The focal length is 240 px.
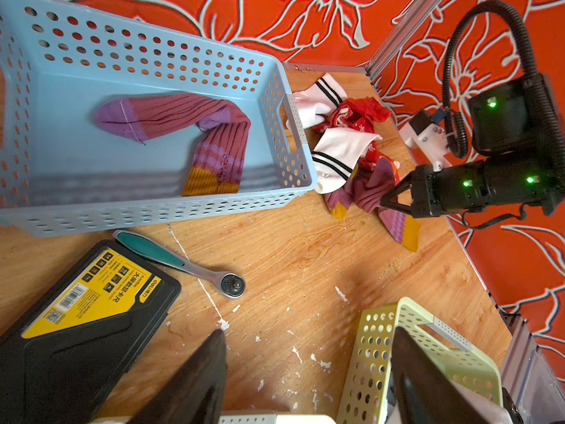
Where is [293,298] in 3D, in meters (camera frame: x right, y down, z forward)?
(0.017, 0.111, 0.330)

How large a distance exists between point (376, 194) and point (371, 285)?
145mm

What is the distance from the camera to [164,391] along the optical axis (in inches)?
2.75

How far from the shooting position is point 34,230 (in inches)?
8.99

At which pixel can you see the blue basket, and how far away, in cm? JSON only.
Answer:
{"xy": [147, 216], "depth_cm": 25.9}

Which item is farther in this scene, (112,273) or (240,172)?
(240,172)

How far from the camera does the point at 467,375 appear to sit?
0.351 m

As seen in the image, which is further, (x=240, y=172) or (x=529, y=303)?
(x=529, y=303)

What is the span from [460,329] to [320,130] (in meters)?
0.454

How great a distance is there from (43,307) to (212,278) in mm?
133

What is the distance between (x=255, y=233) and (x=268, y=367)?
15.4 centimetres

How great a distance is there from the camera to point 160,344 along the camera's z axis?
10.22 inches

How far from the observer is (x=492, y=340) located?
0.463m

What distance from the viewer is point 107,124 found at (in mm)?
292

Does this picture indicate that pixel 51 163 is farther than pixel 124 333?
Yes

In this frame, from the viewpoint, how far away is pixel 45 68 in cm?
30.0

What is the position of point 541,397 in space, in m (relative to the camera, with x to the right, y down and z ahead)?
(0.563, 0.378, 0.467)

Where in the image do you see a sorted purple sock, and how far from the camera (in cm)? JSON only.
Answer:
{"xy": [169, 113], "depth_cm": 32.6}

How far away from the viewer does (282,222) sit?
363 mm
